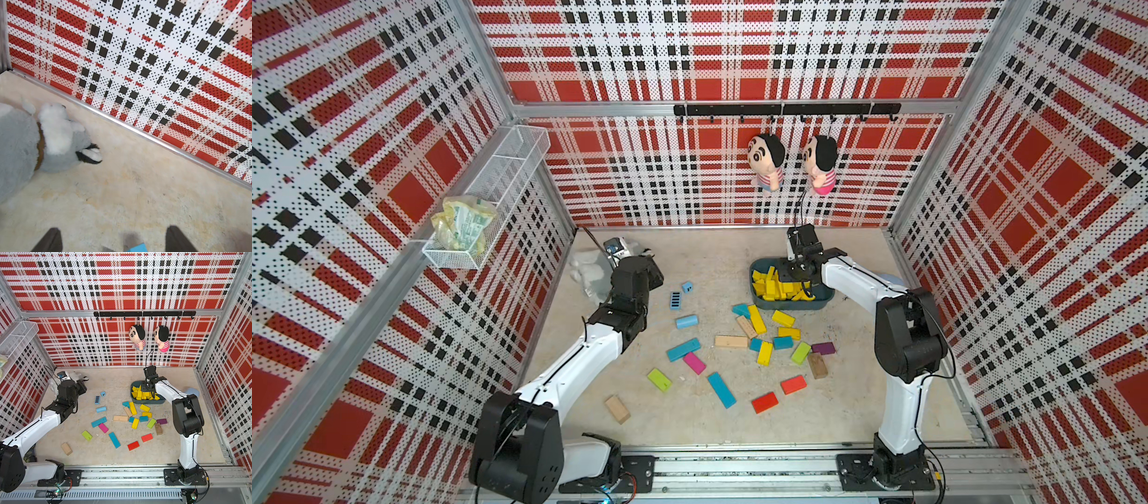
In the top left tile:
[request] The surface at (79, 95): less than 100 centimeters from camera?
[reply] Yes
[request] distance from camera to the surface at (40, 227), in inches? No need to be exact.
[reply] 11 inches
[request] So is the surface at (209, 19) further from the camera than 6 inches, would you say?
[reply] Yes
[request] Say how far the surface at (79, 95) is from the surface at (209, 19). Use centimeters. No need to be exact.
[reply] 35 centimeters
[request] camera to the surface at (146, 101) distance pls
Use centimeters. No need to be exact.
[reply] 50 centimeters
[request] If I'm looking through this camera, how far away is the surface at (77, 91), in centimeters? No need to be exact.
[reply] 52 centimeters
